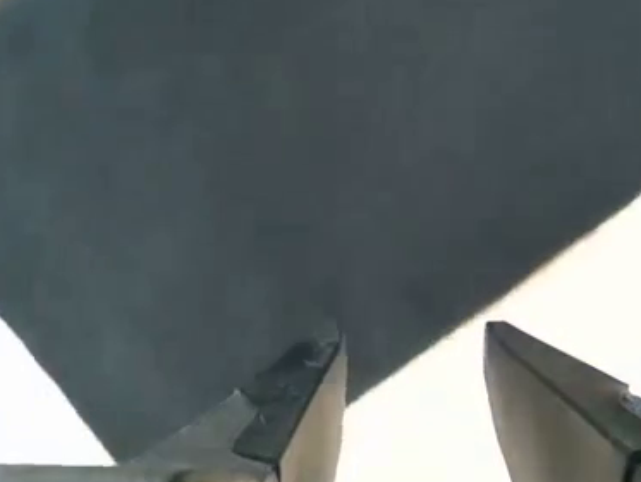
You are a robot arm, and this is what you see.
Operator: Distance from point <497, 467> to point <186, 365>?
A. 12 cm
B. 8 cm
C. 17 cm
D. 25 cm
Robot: B.
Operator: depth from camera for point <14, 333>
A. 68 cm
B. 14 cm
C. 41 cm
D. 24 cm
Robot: B.
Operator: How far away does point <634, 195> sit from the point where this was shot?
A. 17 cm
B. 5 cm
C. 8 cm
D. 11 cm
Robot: D.
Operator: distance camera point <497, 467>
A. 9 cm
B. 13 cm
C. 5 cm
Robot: B.
